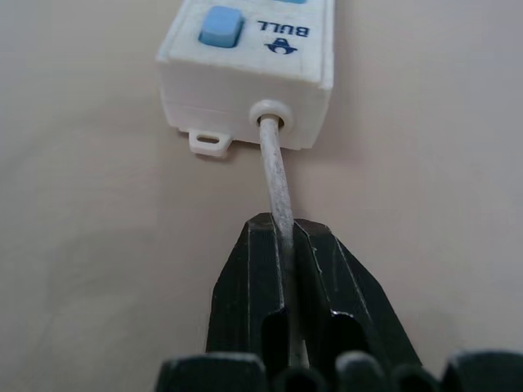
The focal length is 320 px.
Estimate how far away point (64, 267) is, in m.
0.105
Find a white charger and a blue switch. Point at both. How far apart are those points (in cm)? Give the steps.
White charger: at (239, 60), depth ≈ 10.9 cm
Blue switch: at (222, 26), depth ≈ 10.9 cm
Offset in the image plane ≈ 1.3 cm
Depth offset = 10.9 - 10.9 = 0.0 cm
Distance = sqrt(offset in the image plane^2 + depth offset^2) = sqrt(1.3^2 + 0.0^2) = 1.3 cm
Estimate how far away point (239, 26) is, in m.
0.113
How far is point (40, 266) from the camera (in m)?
0.104
